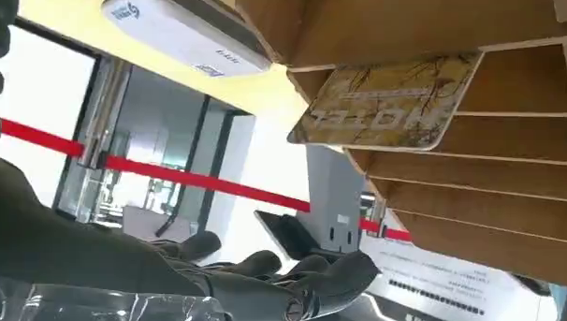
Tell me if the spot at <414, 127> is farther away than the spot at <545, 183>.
No
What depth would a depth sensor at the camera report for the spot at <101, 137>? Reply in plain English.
The distance between the camera and the spot at <101, 137> comes out to 1.4 m.
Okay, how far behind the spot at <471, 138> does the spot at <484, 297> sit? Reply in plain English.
Seen from the camera, the spot at <484, 297> lies further off than the spot at <471, 138> by about 5.5 m.
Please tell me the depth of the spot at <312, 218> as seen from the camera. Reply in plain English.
The camera is separated from the spot at <312, 218> by 1.5 m.
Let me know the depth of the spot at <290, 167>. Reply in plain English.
The depth at the spot at <290, 167> is 3.9 m.
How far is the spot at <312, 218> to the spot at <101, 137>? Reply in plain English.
distance from the spot at <312, 218> to the spot at <101, 137> is roughly 0.8 m
